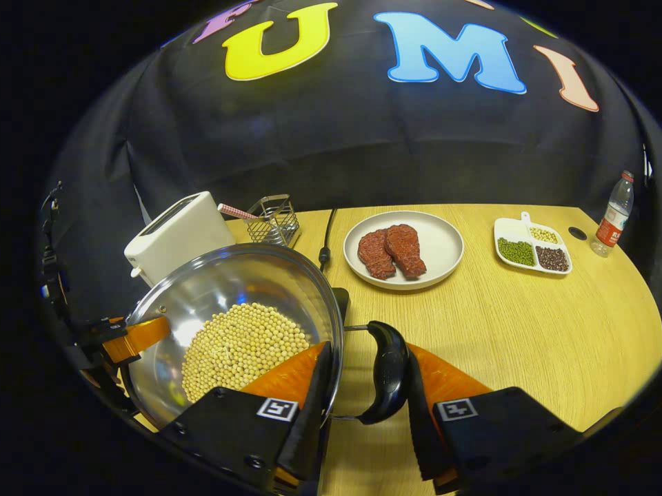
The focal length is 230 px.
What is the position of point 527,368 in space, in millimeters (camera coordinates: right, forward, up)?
(225, 146, -166)

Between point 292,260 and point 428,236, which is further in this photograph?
point 428,236

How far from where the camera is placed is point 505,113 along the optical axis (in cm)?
30.4

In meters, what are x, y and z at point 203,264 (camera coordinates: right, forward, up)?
(-0.159, 0.241, -0.022)

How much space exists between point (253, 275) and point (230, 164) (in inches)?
18.66

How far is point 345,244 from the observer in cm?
37.2

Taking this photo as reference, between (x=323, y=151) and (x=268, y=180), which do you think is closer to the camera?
(x=323, y=151)

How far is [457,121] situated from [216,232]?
1.948ft

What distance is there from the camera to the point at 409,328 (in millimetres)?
256

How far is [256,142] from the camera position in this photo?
0.493 meters

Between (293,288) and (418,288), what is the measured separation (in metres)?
0.182

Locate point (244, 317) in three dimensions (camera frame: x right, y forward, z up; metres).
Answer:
(-0.101, 0.228, -0.087)

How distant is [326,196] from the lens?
22.52 inches

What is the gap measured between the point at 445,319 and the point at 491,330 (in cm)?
6.8

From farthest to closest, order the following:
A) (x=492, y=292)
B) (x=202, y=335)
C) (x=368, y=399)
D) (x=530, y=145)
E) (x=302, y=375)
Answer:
(x=530, y=145)
(x=492, y=292)
(x=202, y=335)
(x=368, y=399)
(x=302, y=375)

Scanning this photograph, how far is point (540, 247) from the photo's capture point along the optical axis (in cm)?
27.4

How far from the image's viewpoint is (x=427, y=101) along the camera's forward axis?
356 mm

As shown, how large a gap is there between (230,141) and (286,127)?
0.172m

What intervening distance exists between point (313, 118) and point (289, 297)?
0.454 metres

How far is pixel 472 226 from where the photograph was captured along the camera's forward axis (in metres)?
0.393

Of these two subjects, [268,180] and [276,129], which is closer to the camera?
[276,129]

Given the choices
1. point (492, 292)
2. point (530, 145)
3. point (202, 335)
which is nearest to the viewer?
point (202, 335)

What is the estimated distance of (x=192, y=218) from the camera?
0.348m
